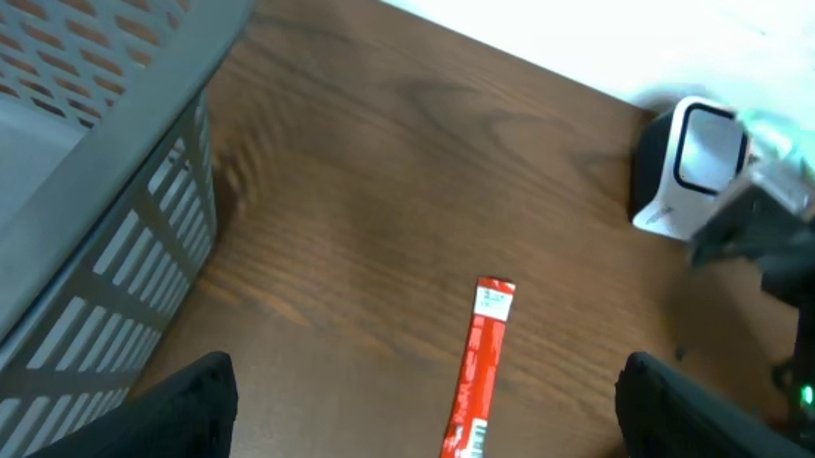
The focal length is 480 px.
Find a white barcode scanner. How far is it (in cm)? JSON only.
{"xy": [690, 155], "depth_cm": 45.5}
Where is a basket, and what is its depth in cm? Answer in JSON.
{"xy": [95, 22], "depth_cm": 24.8}
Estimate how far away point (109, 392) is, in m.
0.291
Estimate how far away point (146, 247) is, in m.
0.241
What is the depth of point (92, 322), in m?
0.230
